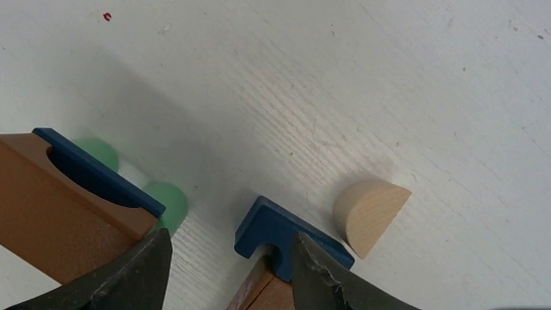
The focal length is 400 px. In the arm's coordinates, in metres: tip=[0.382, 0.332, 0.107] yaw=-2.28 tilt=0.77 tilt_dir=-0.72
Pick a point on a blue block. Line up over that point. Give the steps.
Blue block: at (269, 224)
Spot straight below the gripper: (234, 209)
Gap right in the image ≈ 0.019 m
Gap up in the image ≈ -0.004 m
Image right, in the arm's axes = (cos(yaw), sin(yaw)) = (cos(-2.28), sin(-2.28)) = (-0.651, -0.759)
Image up, in the arm's axes = (-sin(yaw), cos(yaw)) = (0.759, -0.651)
Move = gap right × image right + gap up × image up = 0.019 × (-0.651, -0.759) + (-0.004) × (0.759, -0.651) = (-0.015, -0.012) m
Target = tip + move = (0.382, 0.332) + (-0.015, -0.012) = (0.367, 0.320) m
Length of the move = √((-0.015)² + (-0.012)²) = 0.019 m
Already lined up (within 0.02 m)? 0.019 < 0.02, so yes
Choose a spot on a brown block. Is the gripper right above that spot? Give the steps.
Brown block: at (11, 194)
Spot straight below the gripper: (234, 209)
Gap right in the image ≈ -0.069 m
Gap up in the image ≈ 0.019 m
Image right, in the arm's axes = (cos(yaw), sin(yaw)) = (cos(-2.28), sin(-2.28)) = (-0.651, -0.759)
Image up, in the arm's axes = (-sin(yaw), cos(yaw)) = (0.759, -0.651)
Move = gap right × image right + gap up × image up = -0.069 × (-0.651, -0.759) + 0.019 × (0.759, -0.651) = (0.059, 0.040) m
Target = tip + move = (0.382, 0.332) + (0.059, 0.040) = (0.441, 0.372) m
Length of the move = √(0.059² + 0.040²) = 0.071 m
Lined up (within 0.02 m)? 0.071 ≥ 0.02, so no
